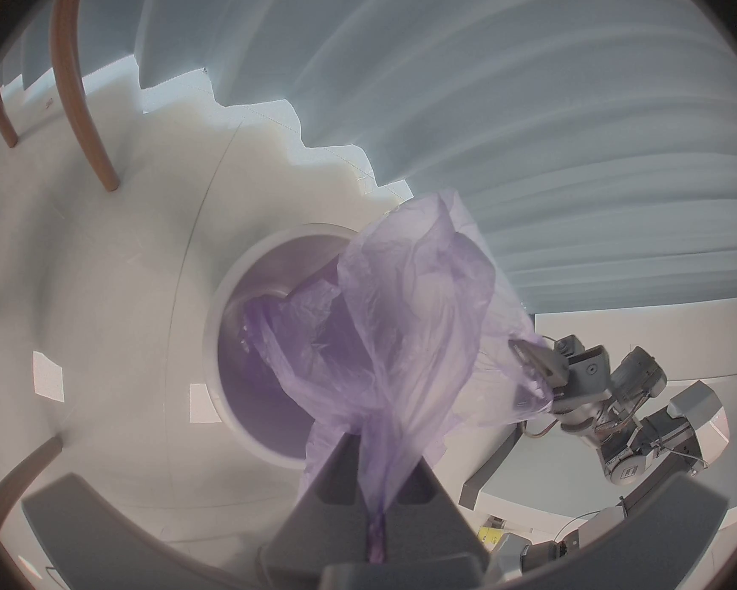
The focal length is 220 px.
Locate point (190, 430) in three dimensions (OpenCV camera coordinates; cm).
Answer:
(-29.2, 21.8, 26.0)

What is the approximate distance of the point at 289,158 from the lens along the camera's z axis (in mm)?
429

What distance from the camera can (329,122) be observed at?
34.7 centimetres

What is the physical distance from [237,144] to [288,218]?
19.0cm

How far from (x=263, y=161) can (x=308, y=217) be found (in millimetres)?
153

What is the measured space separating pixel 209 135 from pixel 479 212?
75.9cm

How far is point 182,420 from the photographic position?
255 millimetres

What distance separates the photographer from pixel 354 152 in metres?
0.53

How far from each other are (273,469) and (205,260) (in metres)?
0.41

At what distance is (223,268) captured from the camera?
1.096 feet

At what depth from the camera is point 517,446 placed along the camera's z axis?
1.20m

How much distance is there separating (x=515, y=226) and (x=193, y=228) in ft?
2.76

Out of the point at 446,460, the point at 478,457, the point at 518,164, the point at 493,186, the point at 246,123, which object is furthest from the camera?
the point at 478,457

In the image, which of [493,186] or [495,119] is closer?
[495,119]

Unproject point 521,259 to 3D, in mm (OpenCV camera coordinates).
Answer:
(690, -165, 871)

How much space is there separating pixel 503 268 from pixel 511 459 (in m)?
1.22

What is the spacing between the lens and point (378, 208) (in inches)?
23.55

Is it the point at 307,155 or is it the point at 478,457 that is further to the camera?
the point at 478,457

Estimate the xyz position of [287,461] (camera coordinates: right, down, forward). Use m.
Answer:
(-0.067, 0.136, 0.147)

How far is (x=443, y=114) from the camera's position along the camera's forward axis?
0.37 meters

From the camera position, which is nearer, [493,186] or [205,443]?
[205,443]

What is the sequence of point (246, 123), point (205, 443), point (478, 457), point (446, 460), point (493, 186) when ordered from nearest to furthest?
point (205, 443), point (246, 123), point (493, 186), point (446, 460), point (478, 457)

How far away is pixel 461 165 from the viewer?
0.51 metres
